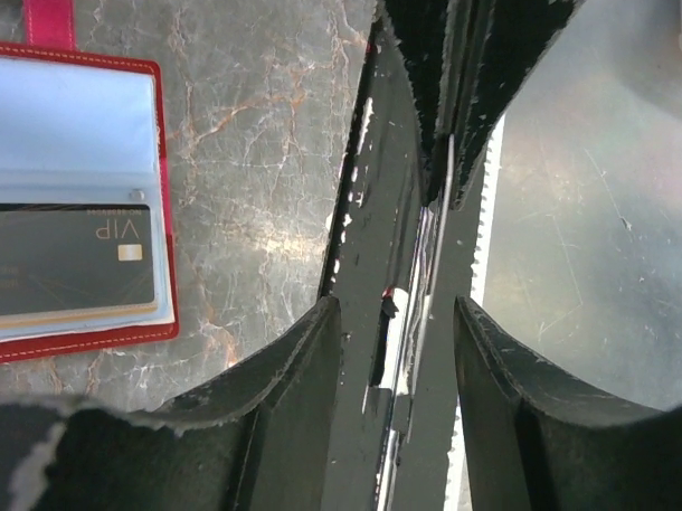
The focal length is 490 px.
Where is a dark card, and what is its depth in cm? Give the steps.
Pixel: (36, 258)
Edge pixels: (46, 205), (46, 311)
Size in the image = 311 - 205 = 106 px
Physical size ≈ 5.2 cm
Depth = focal length × physical size / size in the image = 490 × 5.2 / 106 = 24.0 cm
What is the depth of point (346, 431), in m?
0.313
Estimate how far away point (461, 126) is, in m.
0.111
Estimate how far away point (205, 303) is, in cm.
27.9
